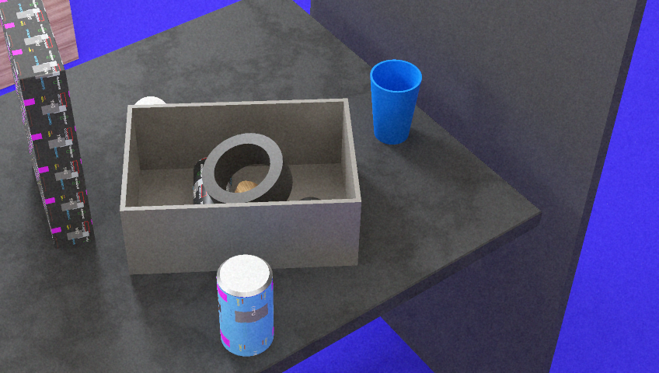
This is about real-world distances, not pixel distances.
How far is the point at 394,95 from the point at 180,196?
1.086 feet

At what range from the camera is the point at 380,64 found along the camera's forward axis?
166.2 cm

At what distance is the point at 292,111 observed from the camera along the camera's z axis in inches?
62.64

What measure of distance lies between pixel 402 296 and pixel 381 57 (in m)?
0.57

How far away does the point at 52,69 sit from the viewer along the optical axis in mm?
1349

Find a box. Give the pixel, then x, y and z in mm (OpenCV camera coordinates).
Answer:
(47,120), at (-339, -80, 1389)

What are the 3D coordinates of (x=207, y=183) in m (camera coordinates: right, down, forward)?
(-0.157, -0.005, 1.490)

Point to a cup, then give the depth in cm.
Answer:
[394, 103], 163.5 cm

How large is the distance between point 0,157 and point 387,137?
56.0cm

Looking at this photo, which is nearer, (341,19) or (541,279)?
(541,279)

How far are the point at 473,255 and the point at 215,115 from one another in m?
0.40

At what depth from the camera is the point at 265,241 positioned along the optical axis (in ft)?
4.88

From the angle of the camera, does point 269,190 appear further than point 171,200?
No

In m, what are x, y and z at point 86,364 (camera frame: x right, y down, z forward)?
(-0.296, 0.217, 1.408)

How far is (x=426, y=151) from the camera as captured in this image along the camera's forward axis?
1.69m

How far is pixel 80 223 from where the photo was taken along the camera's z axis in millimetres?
1524

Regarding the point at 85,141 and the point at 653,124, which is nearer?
the point at 85,141

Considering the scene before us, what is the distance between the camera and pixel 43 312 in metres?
1.46

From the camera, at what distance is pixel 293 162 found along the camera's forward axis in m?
1.66
